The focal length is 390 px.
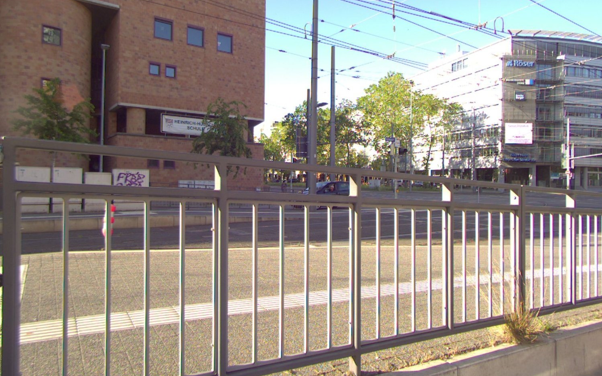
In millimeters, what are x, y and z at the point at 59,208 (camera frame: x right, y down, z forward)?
(-7534, 618, 11963)

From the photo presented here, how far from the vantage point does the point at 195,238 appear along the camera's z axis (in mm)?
8489

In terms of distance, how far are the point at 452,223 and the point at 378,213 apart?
11.9 ft

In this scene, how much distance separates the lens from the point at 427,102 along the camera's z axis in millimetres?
63072

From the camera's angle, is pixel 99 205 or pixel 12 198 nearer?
pixel 12 198

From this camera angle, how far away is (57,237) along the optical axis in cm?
833

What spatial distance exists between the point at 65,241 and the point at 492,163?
72240 millimetres

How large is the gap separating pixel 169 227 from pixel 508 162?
228 feet

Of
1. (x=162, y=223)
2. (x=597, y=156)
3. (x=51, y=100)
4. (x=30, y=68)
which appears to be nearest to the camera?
(x=162, y=223)

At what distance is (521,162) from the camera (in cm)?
6846

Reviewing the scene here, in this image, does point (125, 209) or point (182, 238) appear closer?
point (182, 238)

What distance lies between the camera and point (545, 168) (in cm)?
7069

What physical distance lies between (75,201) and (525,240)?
12577mm

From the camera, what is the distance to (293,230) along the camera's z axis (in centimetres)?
1037

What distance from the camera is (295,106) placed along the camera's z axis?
228ft

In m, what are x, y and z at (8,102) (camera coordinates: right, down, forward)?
(-18.36, -5.17, 23.64)

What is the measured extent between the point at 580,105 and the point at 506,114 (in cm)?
1282

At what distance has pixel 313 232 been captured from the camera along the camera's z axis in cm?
1001

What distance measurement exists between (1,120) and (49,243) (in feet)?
71.6

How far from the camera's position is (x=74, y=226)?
9791 mm

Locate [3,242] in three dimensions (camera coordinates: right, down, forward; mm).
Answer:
(-5891, 1040, 7536)

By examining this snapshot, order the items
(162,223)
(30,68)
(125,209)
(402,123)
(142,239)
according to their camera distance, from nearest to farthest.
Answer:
(142,239), (162,223), (125,209), (30,68), (402,123)

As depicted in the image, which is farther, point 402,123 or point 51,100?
point 402,123
